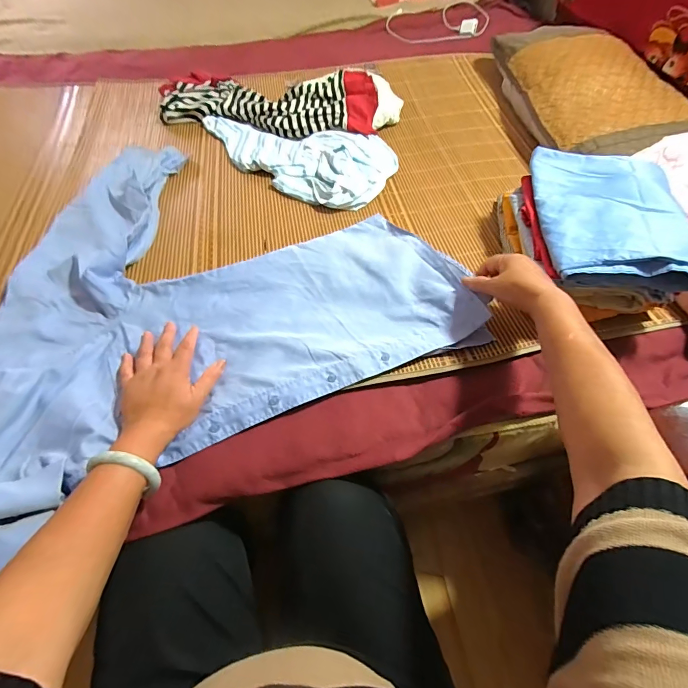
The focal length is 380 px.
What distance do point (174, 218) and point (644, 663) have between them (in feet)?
2.597

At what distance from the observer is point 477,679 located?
0.677 meters

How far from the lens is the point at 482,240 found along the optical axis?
0.687 metres

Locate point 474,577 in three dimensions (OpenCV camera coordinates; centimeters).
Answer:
(26.6, 47.2, 76.3)

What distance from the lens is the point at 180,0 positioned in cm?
137.9

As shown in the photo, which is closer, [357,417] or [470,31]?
[357,417]

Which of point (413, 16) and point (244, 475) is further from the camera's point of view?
point (413, 16)

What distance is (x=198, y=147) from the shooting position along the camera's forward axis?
0.838 m

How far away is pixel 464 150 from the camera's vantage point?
33.59 inches

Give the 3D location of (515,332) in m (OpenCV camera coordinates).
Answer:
(0.253, -0.018, 0.552)

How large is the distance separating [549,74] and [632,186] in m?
0.462

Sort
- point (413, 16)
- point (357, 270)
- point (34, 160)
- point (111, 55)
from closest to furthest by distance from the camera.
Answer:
point (357, 270) < point (34, 160) < point (111, 55) < point (413, 16)

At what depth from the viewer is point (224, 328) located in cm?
56.4

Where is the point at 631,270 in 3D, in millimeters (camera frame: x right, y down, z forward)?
(361, -92, 463)

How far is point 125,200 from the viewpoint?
2.265 feet

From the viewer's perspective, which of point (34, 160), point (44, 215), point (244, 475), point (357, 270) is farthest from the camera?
point (34, 160)

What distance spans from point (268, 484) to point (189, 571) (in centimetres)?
12.9

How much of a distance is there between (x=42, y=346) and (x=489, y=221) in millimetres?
752

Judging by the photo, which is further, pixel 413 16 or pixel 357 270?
pixel 413 16

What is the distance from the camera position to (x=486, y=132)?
2.924 ft

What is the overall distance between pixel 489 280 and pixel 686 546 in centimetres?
35.2

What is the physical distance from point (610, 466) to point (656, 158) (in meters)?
0.619

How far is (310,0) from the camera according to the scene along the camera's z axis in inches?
53.34
